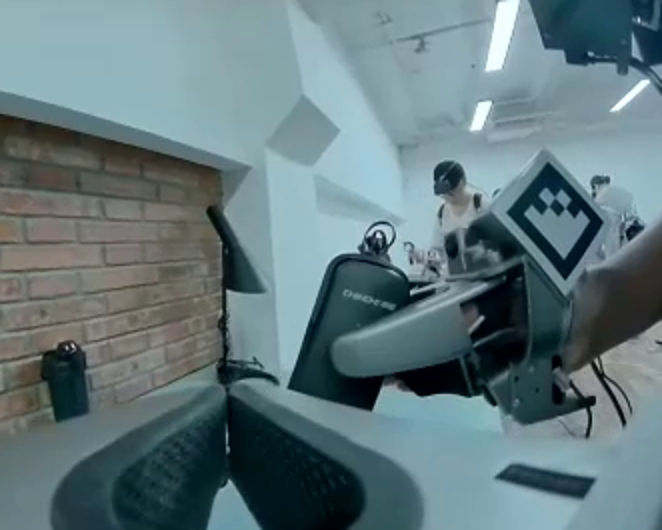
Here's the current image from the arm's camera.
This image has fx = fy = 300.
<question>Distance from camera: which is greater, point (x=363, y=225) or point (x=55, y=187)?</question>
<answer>That would be point (x=363, y=225).</answer>
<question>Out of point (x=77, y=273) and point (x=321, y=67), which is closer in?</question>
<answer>The closer one is point (x=77, y=273).</answer>
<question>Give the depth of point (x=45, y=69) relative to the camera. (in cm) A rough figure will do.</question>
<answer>29 centimeters, roughly.</answer>
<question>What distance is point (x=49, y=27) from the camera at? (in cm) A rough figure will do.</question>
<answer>28 centimeters or so.</answer>
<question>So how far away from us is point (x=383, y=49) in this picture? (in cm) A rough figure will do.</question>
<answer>Approximately 269 centimeters.</answer>
